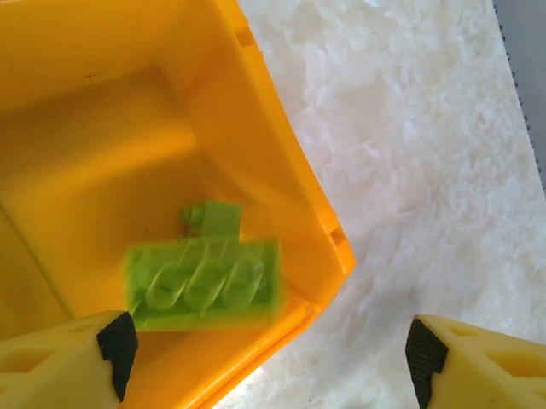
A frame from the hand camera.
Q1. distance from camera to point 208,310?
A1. Close to 5.1 inches.

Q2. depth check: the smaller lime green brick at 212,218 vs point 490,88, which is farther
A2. Point 490,88, it's more distant.

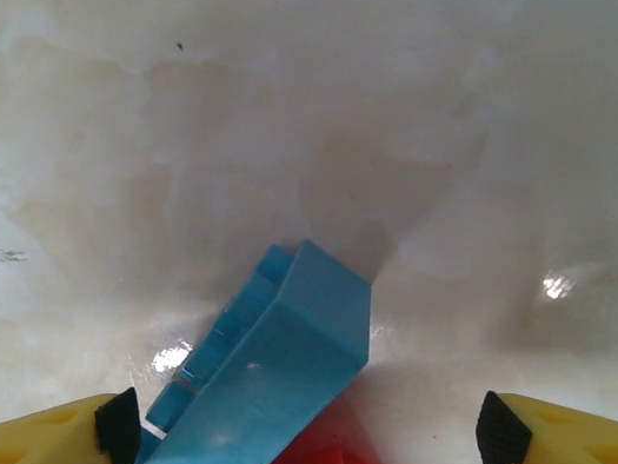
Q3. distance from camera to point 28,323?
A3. Close to 4.9 inches.

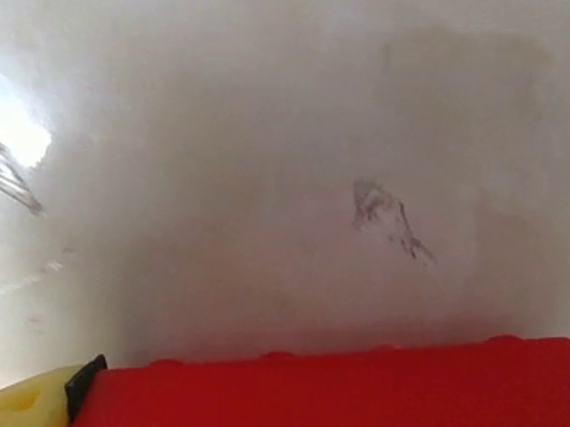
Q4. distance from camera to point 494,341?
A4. Close to 3.7 inches.

